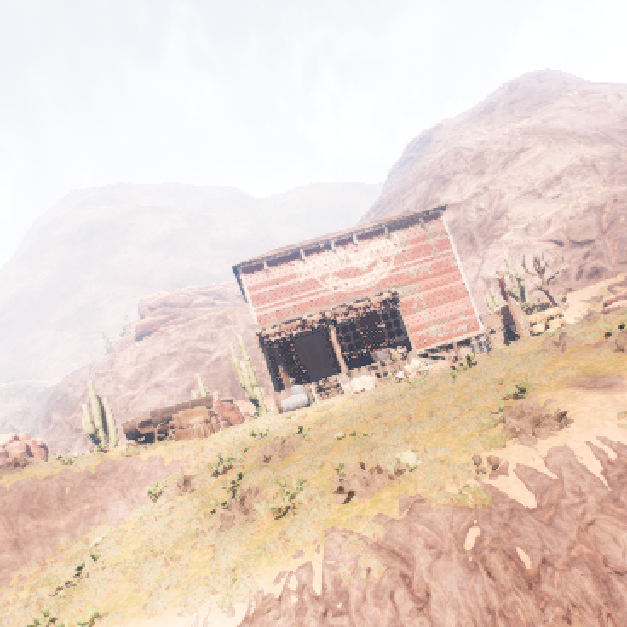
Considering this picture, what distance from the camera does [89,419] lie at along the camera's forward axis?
93.1 ft

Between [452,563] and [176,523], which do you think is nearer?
[452,563]

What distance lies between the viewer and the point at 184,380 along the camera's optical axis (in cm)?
5429

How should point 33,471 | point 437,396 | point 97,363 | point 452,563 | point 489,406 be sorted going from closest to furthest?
point 452,563 → point 489,406 → point 437,396 → point 33,471 → point 97,363

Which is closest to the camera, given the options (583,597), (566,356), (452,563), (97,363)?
(583,597)

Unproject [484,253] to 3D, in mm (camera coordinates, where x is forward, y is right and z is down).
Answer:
(47080, 14922, -5117)

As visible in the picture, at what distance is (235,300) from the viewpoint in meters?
72.5

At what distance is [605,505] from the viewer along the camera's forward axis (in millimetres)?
8167

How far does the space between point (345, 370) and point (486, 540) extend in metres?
14.6

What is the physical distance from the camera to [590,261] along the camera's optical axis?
119 feet

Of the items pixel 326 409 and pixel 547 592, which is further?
pixel 326 409

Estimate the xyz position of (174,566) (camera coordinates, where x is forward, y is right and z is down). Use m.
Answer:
(11.04, -2.83, 5.21)

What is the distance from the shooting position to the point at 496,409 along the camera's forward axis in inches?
473

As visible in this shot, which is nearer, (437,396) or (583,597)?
(583,597)

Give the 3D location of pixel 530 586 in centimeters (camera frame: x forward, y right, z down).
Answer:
(756, 314, 396)

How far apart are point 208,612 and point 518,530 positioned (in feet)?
17.5

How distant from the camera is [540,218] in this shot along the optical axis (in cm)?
4191

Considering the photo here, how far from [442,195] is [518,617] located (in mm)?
55406

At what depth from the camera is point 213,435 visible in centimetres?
1916

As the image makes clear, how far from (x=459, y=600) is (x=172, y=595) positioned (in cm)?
545

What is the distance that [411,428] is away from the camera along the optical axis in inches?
511

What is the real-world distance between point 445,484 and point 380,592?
2419 millimetres

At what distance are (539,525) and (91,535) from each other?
39.5 feet
